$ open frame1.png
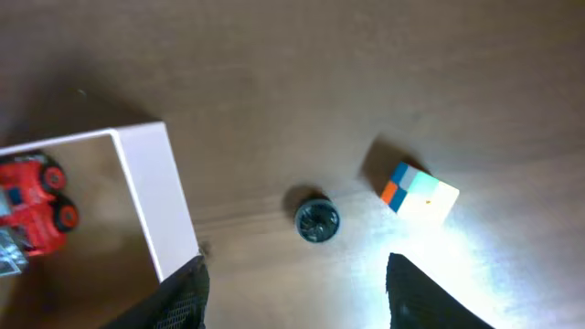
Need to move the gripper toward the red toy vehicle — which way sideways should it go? left
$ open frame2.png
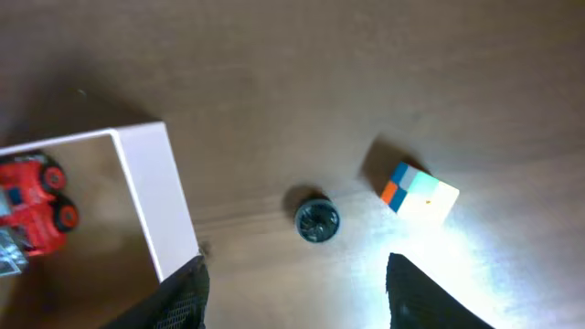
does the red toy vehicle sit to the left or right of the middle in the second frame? left
